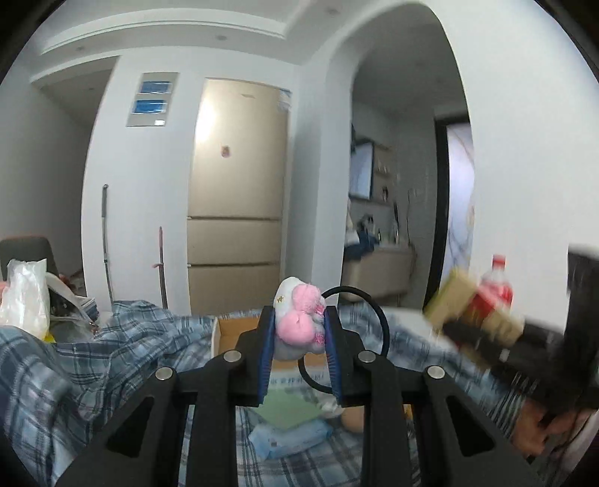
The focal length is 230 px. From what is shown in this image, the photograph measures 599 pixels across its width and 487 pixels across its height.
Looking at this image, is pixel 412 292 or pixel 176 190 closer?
pixel 176 190

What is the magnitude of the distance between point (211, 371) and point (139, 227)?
1.728 meters

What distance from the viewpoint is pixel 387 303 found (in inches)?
93.27

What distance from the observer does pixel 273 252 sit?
4.246 feet

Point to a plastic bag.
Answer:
[24, 292]

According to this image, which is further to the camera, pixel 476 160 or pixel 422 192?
pixel 422 192

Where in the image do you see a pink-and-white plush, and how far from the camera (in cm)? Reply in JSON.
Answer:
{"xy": [301, 318], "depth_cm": 10.8}

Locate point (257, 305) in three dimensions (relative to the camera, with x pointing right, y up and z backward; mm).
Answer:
(-246, -309, -1300)

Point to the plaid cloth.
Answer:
(93, 359)

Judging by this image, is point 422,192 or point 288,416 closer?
point 288,416

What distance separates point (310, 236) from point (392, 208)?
1.254 m

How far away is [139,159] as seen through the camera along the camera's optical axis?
127.2cm

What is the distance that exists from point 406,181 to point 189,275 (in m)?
2.193

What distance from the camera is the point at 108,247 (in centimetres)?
126.2

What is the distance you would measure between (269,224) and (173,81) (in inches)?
57.45

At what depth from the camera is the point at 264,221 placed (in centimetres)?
124.5

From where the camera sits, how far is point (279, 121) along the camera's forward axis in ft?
3.875

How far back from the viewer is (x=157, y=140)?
130.6 cm

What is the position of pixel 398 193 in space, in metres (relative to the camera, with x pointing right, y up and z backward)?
(1.067, 0.637, -2.278)

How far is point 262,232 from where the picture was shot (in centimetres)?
125.3
